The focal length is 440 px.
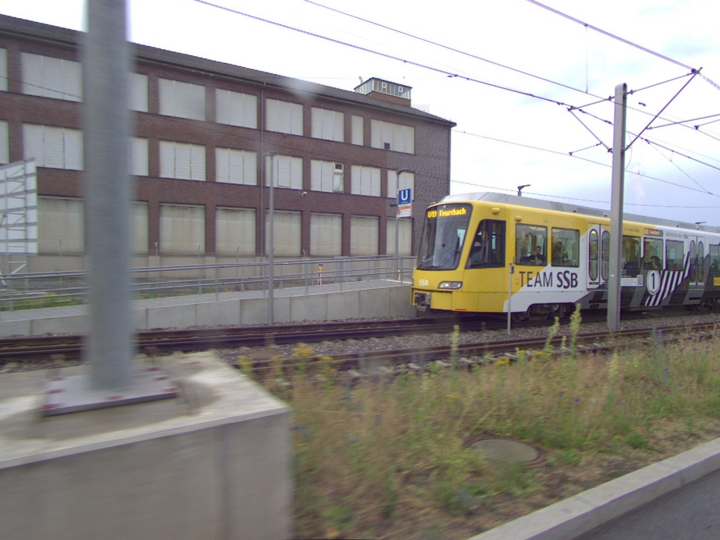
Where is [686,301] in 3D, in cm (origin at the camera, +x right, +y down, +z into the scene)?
(1452, 135, 2048)

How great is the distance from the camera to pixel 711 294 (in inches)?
842

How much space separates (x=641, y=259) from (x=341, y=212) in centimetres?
2589

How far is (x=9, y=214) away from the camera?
1461cm

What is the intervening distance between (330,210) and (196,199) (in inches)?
464

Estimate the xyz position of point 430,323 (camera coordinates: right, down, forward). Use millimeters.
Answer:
(1912, 1409, 12234)

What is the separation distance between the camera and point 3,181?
43.9ft

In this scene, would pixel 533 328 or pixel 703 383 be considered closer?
pixel 703 383

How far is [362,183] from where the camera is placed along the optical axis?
41.2m

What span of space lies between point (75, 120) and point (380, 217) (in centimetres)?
4066

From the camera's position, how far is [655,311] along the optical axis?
1879 cm

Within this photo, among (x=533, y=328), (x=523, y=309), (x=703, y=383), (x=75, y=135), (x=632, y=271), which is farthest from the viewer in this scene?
(x=632, y=271)

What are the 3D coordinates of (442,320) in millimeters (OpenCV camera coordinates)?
(2372, 1392, 12911)

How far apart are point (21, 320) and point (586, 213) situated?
53.4 ft

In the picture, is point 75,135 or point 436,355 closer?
point 75,135

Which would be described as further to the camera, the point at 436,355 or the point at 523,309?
the point at 523,309

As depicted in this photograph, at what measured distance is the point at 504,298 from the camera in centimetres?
1280

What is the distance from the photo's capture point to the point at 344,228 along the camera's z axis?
40279 millimetres

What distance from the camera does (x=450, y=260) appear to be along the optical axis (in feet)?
40.9

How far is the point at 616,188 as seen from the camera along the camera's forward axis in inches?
584

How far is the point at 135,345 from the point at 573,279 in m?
12.9

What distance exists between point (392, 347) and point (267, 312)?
4.71m

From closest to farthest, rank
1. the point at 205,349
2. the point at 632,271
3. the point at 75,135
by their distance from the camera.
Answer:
1. the point at 75,135
2. the point at 205,349
3. the point at 632,271
